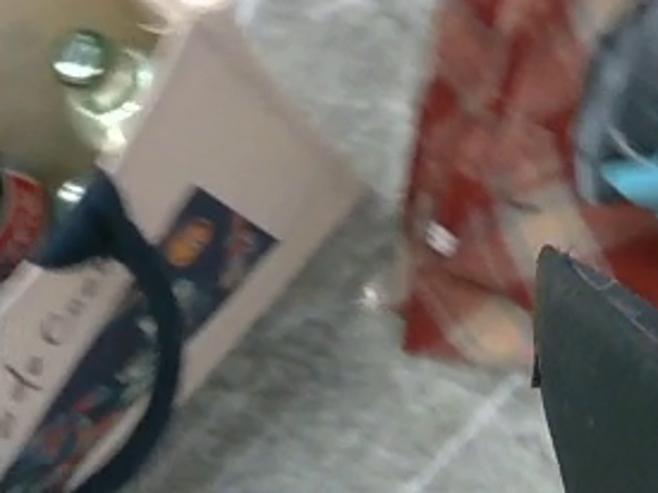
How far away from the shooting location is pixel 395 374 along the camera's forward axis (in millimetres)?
525

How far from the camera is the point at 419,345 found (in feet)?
1.646

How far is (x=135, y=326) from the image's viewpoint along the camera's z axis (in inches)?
16.46

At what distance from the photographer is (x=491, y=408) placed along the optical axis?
514 mm

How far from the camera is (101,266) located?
1.194 ft

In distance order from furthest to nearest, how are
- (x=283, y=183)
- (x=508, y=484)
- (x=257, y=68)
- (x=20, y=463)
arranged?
(x=508, y=484)
(x=283, y=183)
(x=20, y=463)
(x=257, y=68)

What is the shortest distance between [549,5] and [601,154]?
0.144m

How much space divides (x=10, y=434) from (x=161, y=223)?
101 millimetres

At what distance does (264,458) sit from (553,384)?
16.10 inches

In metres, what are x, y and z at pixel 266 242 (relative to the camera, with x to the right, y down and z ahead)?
(-0.033, -0.002, 0.493)

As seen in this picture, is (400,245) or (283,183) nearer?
(283,183)

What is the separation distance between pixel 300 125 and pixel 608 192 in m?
0.135

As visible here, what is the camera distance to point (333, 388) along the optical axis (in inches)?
20.82

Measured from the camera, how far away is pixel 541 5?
509 mm

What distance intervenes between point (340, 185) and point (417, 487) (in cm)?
16.6

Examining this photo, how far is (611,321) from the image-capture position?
11.3cm

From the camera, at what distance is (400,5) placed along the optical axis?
561mm

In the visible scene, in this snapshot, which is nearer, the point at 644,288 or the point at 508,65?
the point at 644,288

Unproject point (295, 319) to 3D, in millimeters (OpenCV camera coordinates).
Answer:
(-19, 40, 539)

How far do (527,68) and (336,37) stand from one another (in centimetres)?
12.1

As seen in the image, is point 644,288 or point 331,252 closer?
point 644,288

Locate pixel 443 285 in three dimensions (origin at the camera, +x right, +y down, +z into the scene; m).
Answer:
(0.060, 0.020, 0.502)

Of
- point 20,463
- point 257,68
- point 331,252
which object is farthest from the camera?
point 331,252
